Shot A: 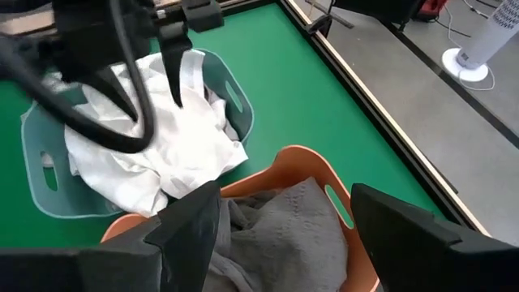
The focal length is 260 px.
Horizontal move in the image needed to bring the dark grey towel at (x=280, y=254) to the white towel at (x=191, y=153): left.
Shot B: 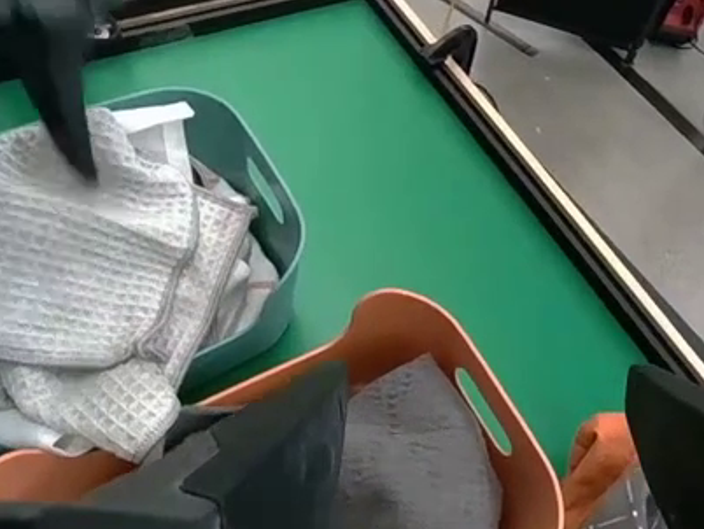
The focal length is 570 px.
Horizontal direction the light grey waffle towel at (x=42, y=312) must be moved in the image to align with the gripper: right.
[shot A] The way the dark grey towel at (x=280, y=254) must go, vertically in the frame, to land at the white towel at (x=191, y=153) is up.
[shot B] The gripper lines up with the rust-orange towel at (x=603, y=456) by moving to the right.
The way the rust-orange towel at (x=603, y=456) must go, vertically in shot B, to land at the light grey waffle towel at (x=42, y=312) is up.
